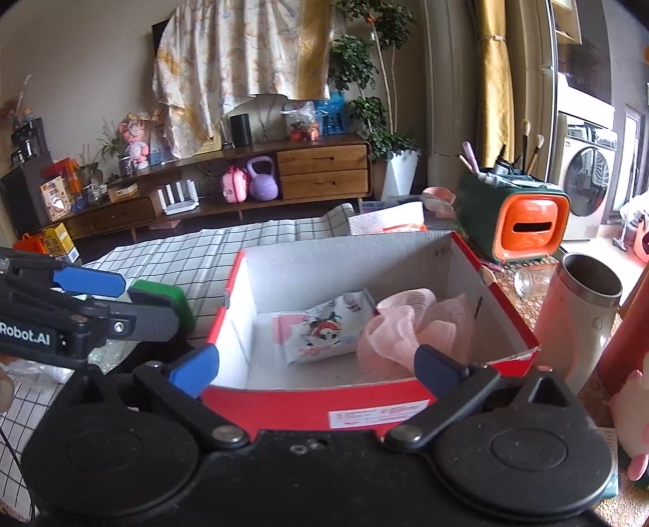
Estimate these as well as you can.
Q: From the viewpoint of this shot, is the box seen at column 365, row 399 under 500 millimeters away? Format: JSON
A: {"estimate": true}
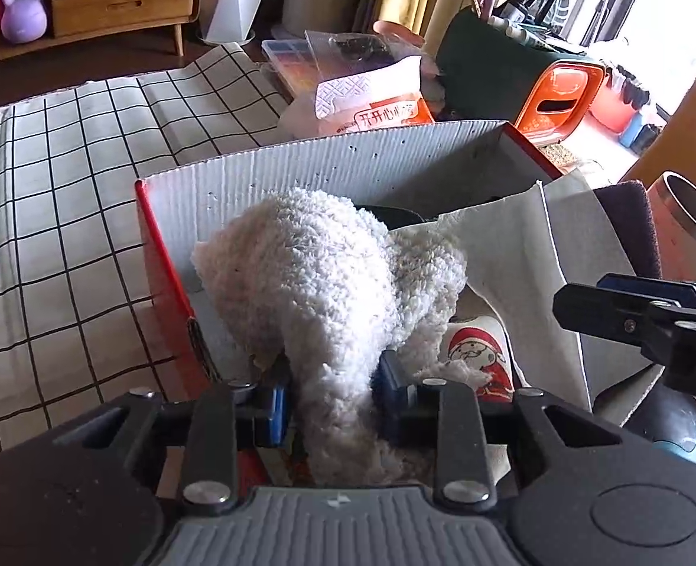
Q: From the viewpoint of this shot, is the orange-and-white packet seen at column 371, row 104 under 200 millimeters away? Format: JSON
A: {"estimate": false}
